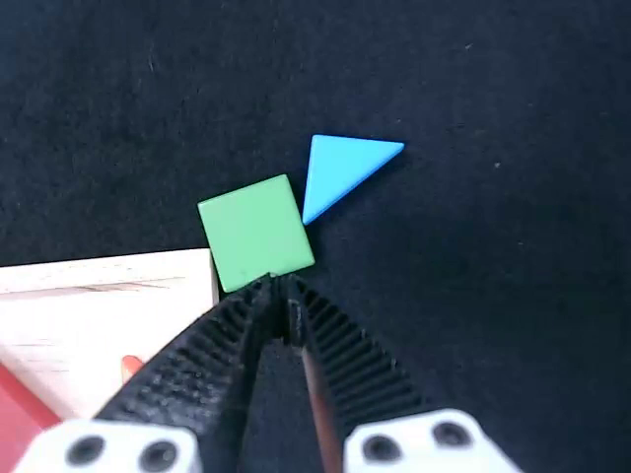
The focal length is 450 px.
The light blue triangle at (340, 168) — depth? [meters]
Roughly 0.168 metres from the viewpoint.
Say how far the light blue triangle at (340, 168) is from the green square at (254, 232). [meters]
The distance is about 0.040 metres.
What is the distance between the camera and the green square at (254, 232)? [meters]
Around 0.167 metres.
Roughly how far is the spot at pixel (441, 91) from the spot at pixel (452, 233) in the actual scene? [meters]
Straight line: 0.056 metres.
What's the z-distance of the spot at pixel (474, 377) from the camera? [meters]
0.166 metres, roughly.
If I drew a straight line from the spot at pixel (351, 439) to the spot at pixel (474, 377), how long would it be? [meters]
I get 0.107 metres.
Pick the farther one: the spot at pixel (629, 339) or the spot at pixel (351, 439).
The spot at pixel (629, 339) is further.
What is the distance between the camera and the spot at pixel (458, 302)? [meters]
It's 0.169 metres away.
